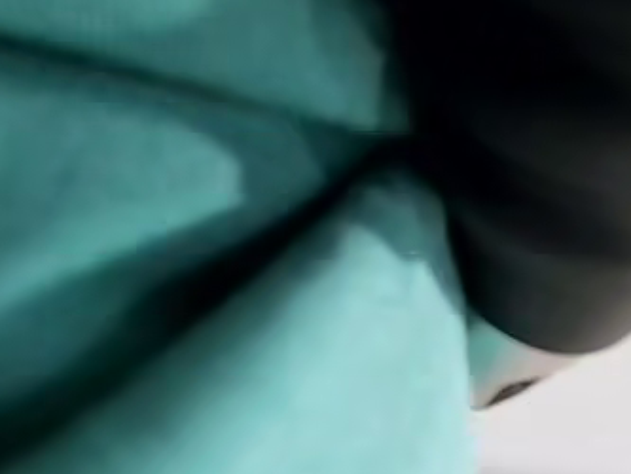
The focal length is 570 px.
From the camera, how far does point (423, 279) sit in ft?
0.268

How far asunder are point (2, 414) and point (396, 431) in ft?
0.156

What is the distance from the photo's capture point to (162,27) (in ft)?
0.211

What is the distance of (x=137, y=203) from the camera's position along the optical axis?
63 millimetres

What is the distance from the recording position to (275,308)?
2.54 inches

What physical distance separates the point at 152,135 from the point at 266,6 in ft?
0.073

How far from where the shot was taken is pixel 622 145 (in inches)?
3.02

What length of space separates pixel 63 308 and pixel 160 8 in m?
0.034

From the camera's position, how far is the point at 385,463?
0.074 meters

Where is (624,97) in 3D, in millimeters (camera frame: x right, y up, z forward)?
(40, 18, 75)

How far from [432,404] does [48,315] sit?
0.174ft

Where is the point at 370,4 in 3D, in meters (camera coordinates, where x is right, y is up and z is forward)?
(0.008, 0.032, 0.080)

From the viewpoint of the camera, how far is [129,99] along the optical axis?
0.211 ft

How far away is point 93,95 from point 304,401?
41mm

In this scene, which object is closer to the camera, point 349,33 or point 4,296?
point 4,296

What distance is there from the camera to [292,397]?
62 millimetres

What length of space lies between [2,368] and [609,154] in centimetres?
7.7

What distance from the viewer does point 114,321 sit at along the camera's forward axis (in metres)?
0.061

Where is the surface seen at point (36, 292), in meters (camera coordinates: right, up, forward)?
(-0.028, -0.006, 0.058)

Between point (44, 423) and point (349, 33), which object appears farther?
point (349, 33)
